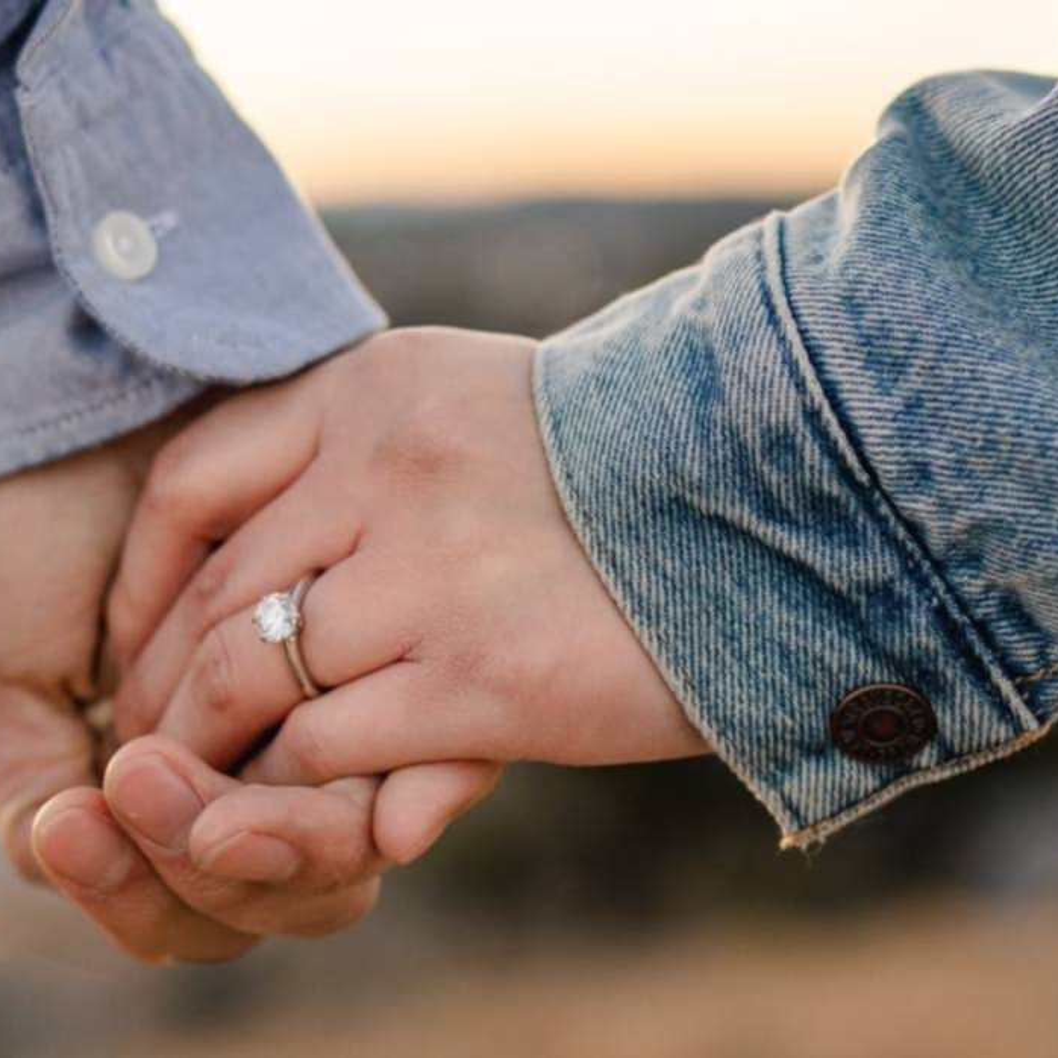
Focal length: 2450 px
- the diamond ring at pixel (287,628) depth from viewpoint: 42.9 centimetres
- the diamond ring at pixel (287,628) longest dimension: 1.9 centimetres
